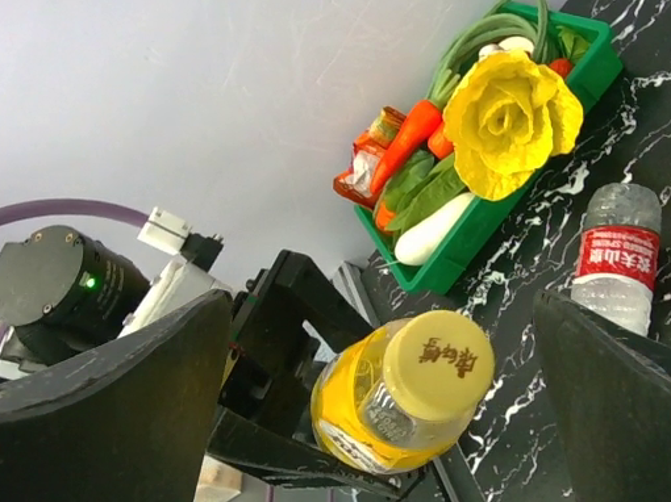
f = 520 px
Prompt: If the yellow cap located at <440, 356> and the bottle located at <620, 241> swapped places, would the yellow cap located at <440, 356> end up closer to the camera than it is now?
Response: no

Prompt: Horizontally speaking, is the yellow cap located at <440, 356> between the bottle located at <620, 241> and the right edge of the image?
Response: no

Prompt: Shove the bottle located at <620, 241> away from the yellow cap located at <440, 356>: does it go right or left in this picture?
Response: right

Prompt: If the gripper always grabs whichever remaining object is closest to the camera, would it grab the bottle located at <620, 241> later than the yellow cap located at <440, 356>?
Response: yes

